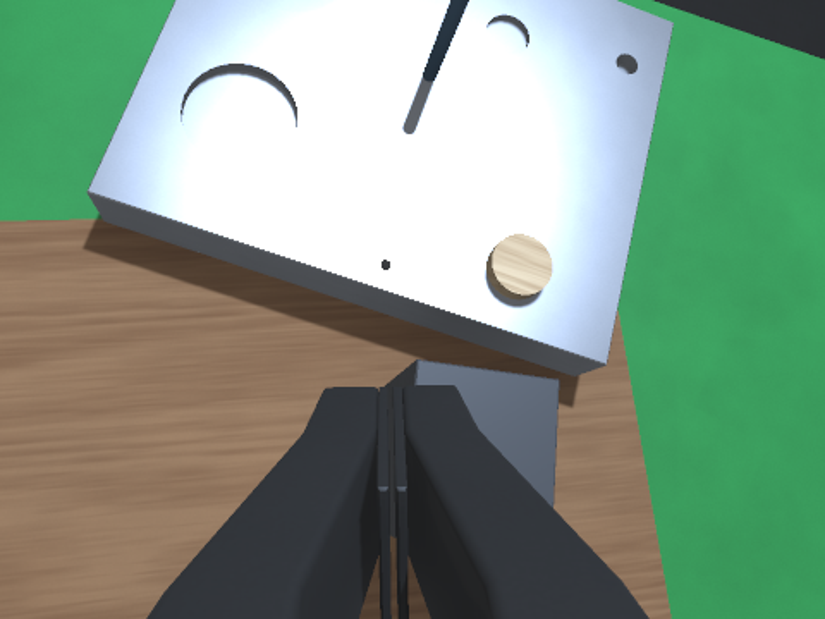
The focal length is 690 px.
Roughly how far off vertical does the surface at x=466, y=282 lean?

90°

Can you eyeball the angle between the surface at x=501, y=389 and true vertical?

90°

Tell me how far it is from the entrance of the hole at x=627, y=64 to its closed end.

0.7 cm

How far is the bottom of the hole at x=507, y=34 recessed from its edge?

0.4 cm

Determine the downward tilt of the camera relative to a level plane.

71°

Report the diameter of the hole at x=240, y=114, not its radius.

4.3 cm

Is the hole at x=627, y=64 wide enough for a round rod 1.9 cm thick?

nope

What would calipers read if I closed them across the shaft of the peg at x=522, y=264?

2.4 cm

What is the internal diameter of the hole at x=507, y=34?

1.9 cm

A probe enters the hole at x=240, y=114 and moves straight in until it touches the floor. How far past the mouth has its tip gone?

0.5 cm

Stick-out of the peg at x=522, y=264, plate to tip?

0.7 cm

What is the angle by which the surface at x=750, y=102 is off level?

0°

